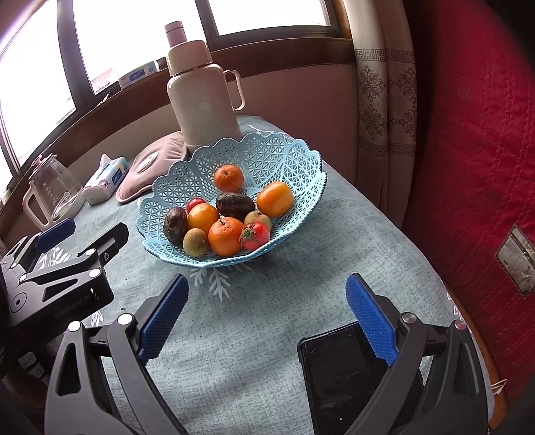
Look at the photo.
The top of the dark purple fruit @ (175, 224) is 0.058m above the tabletop.
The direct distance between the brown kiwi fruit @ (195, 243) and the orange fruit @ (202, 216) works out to 0.036m.
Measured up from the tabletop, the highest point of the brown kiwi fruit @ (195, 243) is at 0.042m.
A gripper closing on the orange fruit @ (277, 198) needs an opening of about 0.039m.
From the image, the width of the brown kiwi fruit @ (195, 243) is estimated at 0.025m.
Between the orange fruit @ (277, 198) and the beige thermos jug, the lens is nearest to the orange fruit.
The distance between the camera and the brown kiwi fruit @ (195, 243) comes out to 0.184m.
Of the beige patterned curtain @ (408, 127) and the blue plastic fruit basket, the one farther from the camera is the beige patterned curtain.
